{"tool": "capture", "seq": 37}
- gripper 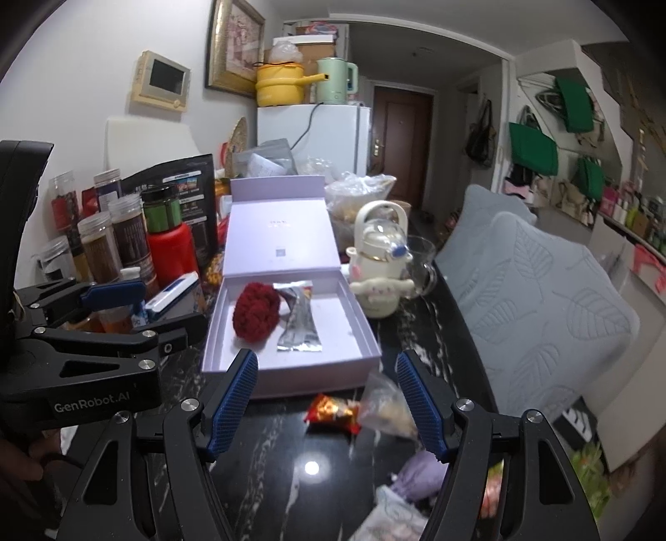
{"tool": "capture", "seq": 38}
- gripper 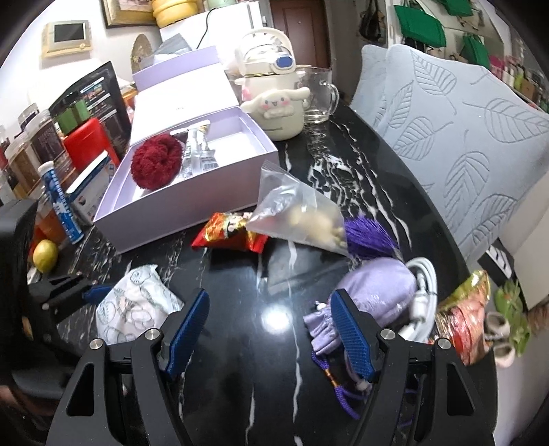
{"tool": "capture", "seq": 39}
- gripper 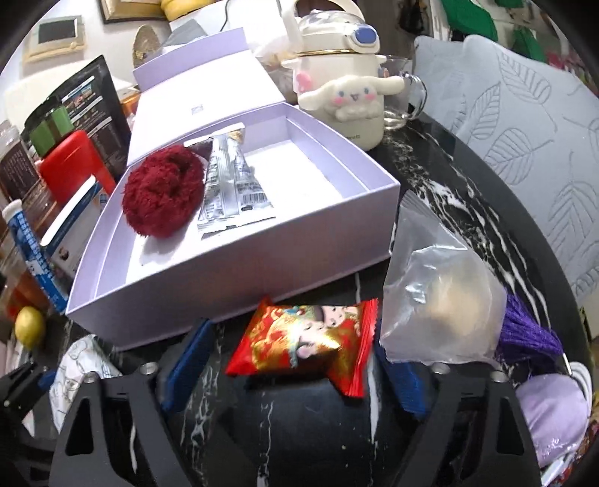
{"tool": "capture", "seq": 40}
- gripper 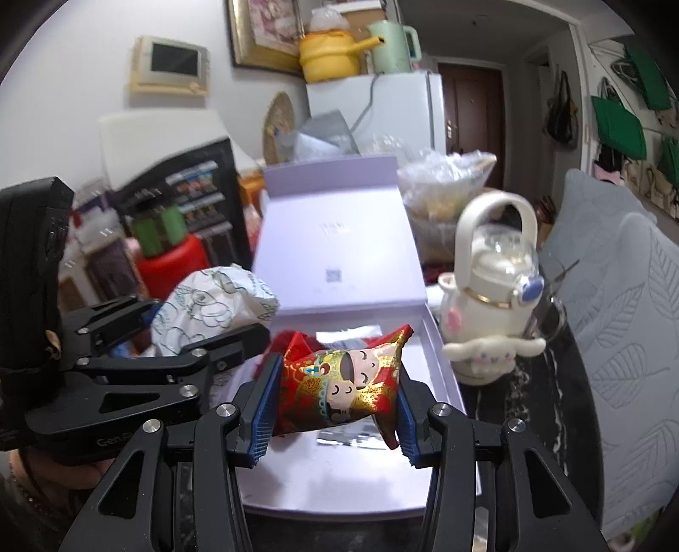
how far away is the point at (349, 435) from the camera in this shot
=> 22.4 cm.
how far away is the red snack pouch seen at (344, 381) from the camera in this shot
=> 9.0 cm.
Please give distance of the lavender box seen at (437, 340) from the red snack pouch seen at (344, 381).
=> 19.8 cm.
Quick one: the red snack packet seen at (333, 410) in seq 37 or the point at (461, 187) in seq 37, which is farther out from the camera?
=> The point at (461, 187) in seq 37.
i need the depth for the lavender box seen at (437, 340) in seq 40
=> 25.6 cm.
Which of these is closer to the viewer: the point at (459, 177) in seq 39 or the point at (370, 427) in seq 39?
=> The point at (370, 427) in seq 39.
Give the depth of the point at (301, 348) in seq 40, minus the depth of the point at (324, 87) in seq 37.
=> -78.6 cm.
